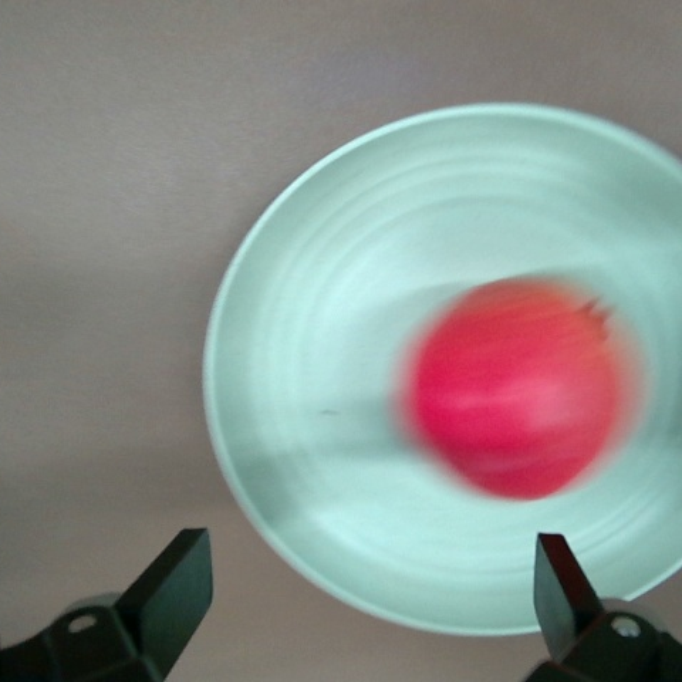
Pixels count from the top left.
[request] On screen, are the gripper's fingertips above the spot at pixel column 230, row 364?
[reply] No.
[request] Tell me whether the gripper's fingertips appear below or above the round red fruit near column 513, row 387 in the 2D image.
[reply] In the 2D image, the gripper's fingertips are below the round red fruit near column 513, row 387.
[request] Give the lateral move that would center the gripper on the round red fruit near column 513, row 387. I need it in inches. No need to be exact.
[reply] 2in right, roughly.
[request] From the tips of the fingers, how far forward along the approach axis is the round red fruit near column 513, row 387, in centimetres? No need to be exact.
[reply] I'd say 6cm.
